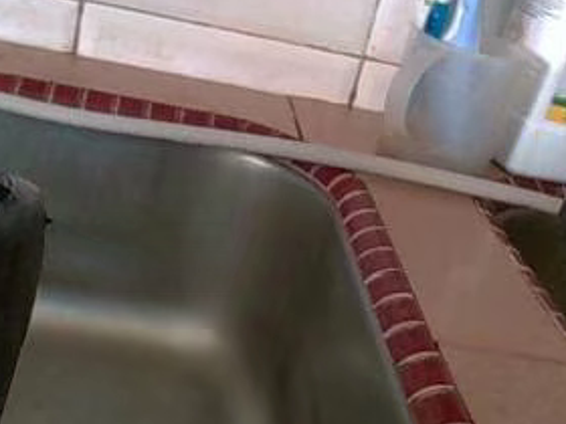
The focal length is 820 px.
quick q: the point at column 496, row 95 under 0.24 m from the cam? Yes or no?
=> no
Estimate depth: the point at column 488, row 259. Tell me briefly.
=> Roughly 0.404 m from the viewpoint.
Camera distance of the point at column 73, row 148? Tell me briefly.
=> Roughly 0.460 m.
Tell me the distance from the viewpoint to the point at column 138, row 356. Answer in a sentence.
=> That's 0.501 m.
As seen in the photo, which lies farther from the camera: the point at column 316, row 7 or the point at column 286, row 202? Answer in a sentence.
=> It would be the point at column 316, row 7.
